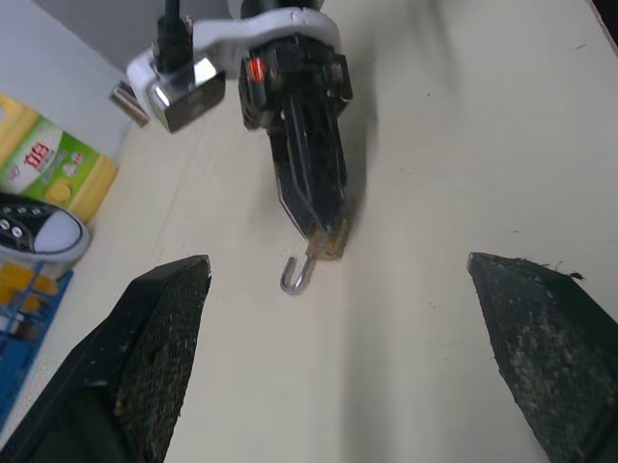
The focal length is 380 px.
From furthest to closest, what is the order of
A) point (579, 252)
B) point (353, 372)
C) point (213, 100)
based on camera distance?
point (213, 100)
point (353, 372)
point (579, 252)

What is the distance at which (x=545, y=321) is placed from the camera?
69 millimetres

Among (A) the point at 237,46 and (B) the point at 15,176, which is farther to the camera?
(B) the point at 15,176

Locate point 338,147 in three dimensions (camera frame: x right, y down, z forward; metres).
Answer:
(0.015, -0.045, 0.196)

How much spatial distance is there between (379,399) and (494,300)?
7.8 centimetres

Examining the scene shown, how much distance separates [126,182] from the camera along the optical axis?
0.60 metres

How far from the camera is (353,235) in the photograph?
20.1 centimetres

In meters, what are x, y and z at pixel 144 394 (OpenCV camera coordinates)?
(-0.028, 0.027, 0.063)

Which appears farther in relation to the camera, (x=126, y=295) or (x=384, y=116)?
(x=384, y=116)

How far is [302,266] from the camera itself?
217mm

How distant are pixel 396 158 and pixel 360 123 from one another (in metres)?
0.05

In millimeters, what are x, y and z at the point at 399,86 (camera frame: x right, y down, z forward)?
(56, -93, 237)

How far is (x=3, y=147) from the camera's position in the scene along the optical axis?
0.56 metres

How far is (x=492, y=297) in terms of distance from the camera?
89mm

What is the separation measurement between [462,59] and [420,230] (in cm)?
10.8

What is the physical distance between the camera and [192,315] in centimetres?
8.9

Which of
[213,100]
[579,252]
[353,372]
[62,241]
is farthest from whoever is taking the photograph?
[62,241]

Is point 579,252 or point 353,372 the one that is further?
point 353,372

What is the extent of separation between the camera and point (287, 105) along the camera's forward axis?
7.52 inches

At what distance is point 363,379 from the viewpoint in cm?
15.6

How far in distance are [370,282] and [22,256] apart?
520mm

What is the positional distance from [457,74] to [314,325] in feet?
0.51
